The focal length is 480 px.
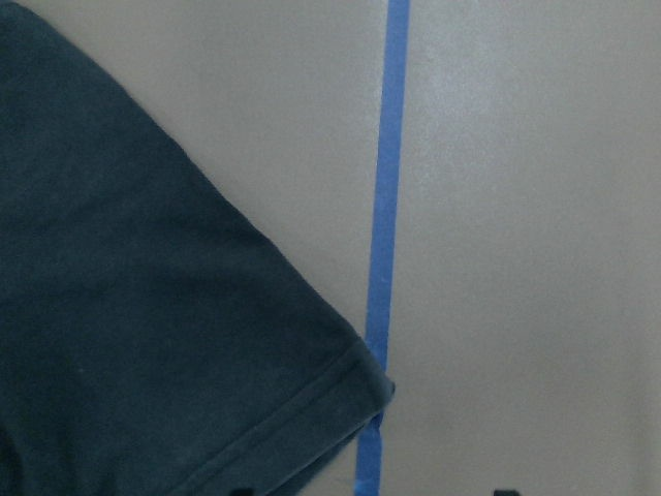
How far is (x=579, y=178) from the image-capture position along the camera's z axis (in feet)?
0.682

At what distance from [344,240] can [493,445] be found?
10.2 centimetres

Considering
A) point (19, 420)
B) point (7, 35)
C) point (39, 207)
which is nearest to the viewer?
point (19, 420)

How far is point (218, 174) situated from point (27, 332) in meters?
0.104

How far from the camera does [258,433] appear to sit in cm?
19.2

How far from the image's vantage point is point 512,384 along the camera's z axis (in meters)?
0.194

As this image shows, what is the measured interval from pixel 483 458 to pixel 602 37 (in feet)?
0.635

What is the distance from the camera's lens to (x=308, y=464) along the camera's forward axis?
7.48 inches

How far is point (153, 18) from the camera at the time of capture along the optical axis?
0.765ft

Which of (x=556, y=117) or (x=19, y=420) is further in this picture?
(x=556, y=117)

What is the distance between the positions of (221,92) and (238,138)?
0.025 m

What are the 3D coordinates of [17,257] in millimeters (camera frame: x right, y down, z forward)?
(-134, 5, 202)

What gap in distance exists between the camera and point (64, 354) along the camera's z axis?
199 mm

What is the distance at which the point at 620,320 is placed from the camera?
0.196 metres

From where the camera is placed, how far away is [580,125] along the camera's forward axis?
0.695 ft

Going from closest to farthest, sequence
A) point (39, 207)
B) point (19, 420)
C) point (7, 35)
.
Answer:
point (19, 420)
point (39, 207)
point (7, 35)

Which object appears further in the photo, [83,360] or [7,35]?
[7,35]

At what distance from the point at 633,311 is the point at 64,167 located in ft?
0.833

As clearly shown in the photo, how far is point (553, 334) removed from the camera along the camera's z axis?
7.73 inches

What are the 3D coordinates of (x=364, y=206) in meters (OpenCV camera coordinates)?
(0.014, -0.018, 0.210)

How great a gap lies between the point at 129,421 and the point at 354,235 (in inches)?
4.75

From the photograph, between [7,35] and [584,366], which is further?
[7,35]

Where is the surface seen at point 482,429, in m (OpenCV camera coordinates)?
(0.060, 0.073, 0.191)
